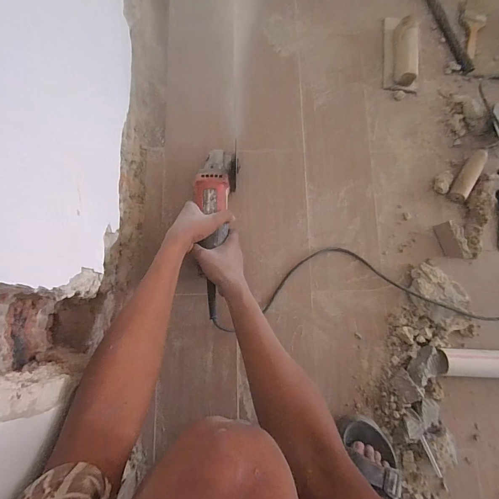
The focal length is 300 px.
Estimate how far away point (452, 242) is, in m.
0.588
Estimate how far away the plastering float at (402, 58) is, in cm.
67.2
